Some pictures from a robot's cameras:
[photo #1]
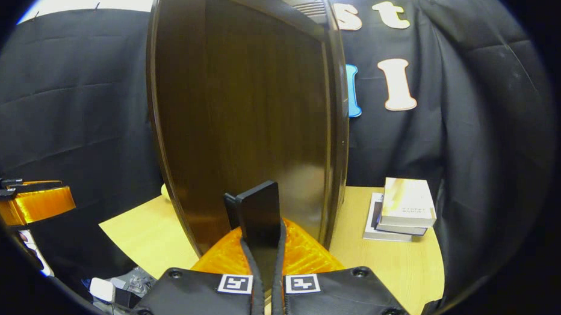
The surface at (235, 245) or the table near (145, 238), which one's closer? the surface at (235, 245)
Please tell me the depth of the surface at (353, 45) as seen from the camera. 798 mm
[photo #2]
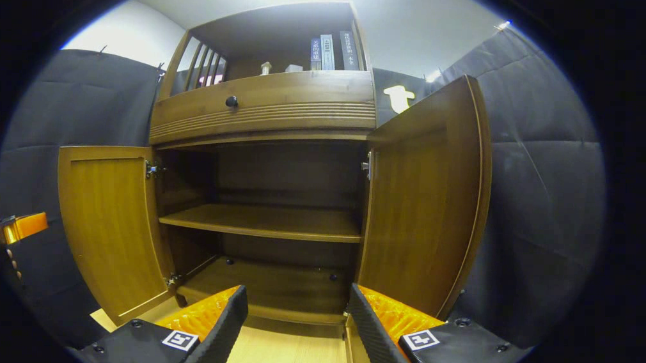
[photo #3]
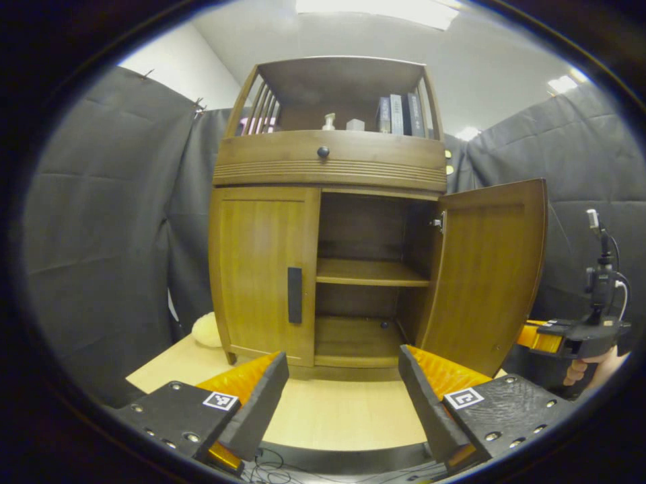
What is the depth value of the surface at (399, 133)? 570 mm
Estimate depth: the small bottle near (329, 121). 705 mm
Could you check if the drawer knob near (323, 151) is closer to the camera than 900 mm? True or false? true
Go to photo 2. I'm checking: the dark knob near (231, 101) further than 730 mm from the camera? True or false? false
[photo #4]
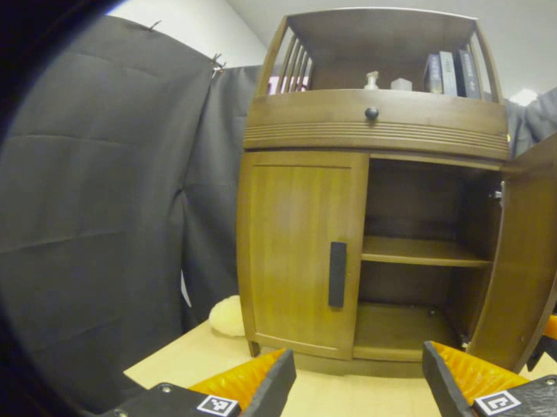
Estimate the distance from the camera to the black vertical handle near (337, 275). 464 mm
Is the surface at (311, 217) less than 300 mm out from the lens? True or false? false
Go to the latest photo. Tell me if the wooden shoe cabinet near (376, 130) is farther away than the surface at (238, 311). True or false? false
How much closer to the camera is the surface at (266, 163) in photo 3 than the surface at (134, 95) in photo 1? 426 mm
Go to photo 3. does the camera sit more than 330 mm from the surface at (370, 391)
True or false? true
